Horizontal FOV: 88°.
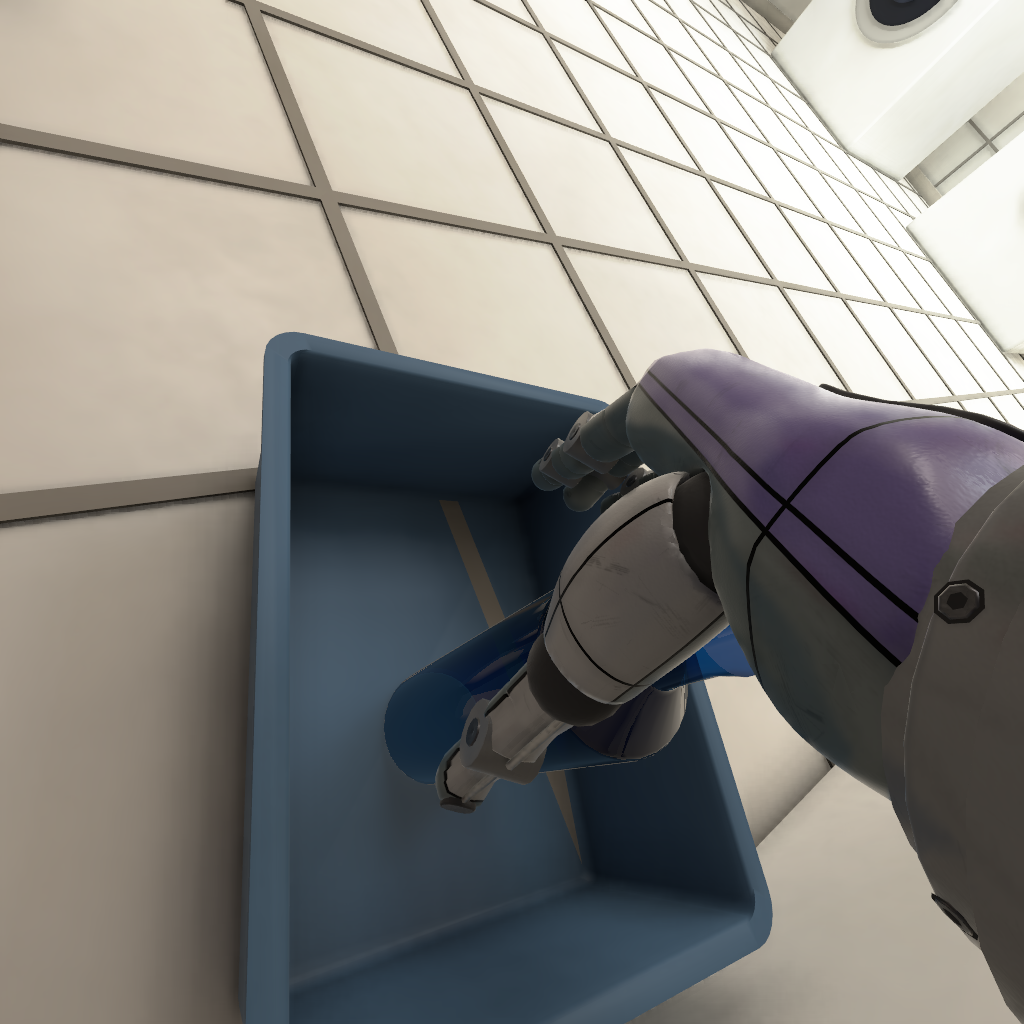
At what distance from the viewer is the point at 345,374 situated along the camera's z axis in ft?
0.944

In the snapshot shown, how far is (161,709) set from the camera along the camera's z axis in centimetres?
28.1

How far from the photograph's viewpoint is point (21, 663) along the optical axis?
26.2cm

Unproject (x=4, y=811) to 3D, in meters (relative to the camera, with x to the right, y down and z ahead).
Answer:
(-0.227, 0.134, 0.237)

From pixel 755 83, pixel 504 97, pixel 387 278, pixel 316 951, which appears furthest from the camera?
pixel 755 83

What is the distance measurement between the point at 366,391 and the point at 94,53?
45.6cm

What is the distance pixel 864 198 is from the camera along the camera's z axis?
194.7 centimetres

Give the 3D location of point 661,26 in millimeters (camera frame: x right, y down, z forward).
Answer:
(443, -1439, 1570)

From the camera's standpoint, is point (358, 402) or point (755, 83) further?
point (755, 83)

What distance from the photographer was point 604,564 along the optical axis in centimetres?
9.3

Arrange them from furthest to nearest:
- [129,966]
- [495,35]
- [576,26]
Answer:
[576,26]
[495,35]
[129,966]

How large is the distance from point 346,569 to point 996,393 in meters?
2.001

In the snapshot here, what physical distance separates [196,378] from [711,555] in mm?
399

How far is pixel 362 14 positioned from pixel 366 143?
294mm

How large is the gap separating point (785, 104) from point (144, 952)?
2.763 metres

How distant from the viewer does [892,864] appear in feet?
1.038

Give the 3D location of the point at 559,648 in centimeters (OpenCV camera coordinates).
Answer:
(0.9, 2.7, 10.5)

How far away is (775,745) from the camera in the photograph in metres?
0.489

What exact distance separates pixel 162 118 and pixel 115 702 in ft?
1.613

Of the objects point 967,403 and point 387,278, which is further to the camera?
point 967,403

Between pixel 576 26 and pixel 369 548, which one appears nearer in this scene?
pixel 369 548

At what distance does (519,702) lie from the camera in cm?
12.2

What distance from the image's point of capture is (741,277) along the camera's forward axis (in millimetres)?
967
